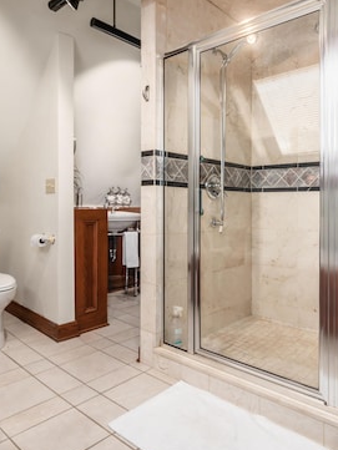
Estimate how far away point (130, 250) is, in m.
3.492
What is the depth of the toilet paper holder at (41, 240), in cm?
255.5
